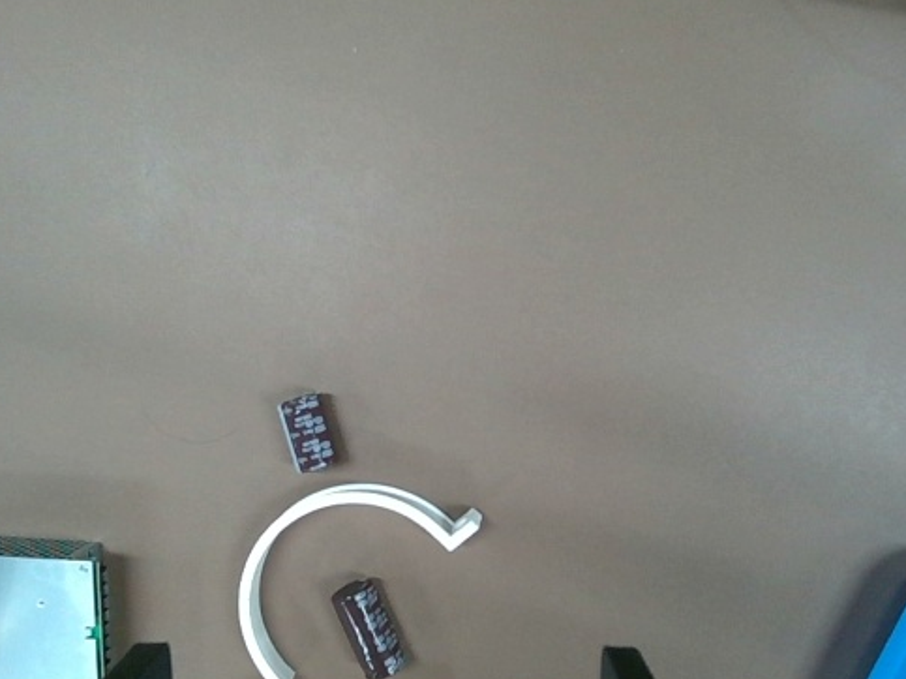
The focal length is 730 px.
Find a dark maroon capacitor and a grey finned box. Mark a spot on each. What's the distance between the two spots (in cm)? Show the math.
Dark maroon capacitor: pixel (361, 608), depth ≈ 47.4 cm
Grey finned box: pixel (6, 610), depth ≈ 47.8 cm
Difference across the image ≈ 23.6 cm
Depth difference = 47.8 − 47.4 = 0.4 cm
Straight-line distance = √(difference across the image² + depth difference²) = √(23.6² + 0.4²) = 23.6 cm
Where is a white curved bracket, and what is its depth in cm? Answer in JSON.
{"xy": [419, 511], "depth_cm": 46.9}
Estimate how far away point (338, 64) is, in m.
0.46
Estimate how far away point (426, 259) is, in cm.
46.8
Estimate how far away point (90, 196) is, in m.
0.47
